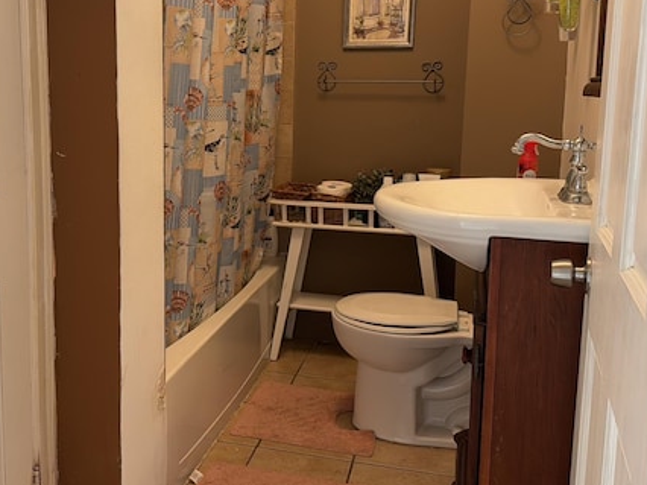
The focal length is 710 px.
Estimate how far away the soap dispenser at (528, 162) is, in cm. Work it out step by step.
Endpoints: (529, 142), (527, 177)
Real size ≈ 10.8 cm
Apparent size = √((529 − 527)² + (177 − 142)²) = 35 px
Distance from the camera = focal length × real size / apparent size = 710 × 10.8 / 35 = 219.1 cm
